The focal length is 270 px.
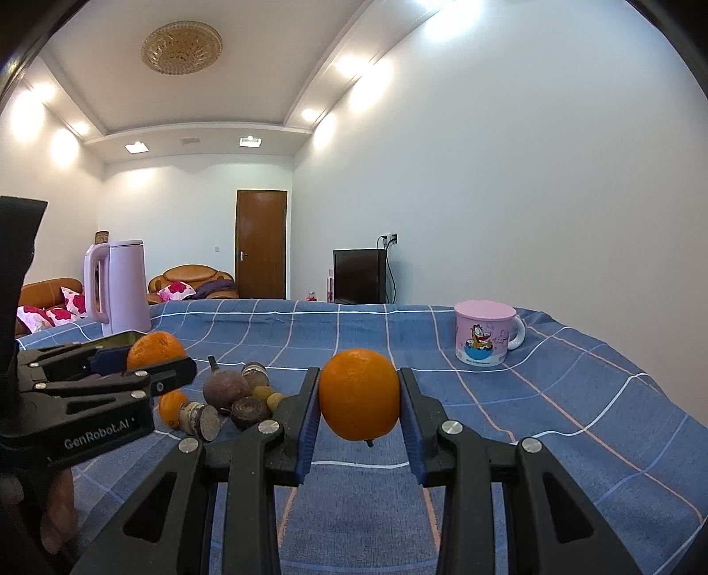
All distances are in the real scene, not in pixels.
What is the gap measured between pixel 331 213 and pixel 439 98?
5.691ft

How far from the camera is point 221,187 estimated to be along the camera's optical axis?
3.784 meters

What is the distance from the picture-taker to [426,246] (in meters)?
1.539

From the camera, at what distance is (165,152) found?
3.111 metres

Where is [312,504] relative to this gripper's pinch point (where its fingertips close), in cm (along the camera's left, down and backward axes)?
(3.0, 9.3, -1.0)

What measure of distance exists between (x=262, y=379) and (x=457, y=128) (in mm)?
1514

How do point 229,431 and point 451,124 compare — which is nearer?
point 229,431

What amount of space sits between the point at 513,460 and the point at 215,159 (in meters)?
4.994

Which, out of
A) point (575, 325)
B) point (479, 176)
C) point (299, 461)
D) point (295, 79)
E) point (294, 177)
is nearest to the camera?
point (299, 461)

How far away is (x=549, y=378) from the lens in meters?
0.276

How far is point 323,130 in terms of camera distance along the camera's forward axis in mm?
2952

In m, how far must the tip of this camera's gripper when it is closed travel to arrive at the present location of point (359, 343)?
0.347

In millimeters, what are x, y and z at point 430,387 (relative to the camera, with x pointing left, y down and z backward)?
(-90, 101, -312)

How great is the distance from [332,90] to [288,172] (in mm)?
2130

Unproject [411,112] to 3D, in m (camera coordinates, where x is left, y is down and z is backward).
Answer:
(-0.369, -1.306, -1.482)

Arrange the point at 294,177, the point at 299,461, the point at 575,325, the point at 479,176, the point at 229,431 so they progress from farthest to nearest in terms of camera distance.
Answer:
the point at 294,177 → the point at 479,176 → the point at 575,325 → the point at 229,431 → the point at 299,461

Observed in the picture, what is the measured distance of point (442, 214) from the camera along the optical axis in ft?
4.562

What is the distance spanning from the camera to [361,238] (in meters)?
2.237

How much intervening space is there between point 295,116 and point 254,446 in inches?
152.36

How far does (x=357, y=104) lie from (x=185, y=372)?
281.7 cm

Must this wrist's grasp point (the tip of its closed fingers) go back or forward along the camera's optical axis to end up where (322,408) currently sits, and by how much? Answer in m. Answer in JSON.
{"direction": "back", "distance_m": 0.025}

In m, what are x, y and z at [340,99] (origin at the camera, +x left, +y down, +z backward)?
(0.183, -2.348, -2.458)

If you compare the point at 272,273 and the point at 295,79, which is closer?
the point at 295,79

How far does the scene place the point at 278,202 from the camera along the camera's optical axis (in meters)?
4.303

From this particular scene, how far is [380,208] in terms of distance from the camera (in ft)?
6.359

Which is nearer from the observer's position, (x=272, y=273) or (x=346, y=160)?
(x=346, y=160)

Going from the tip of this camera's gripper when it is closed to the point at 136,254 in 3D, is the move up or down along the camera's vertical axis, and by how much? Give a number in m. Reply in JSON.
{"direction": "up", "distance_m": 0.149}
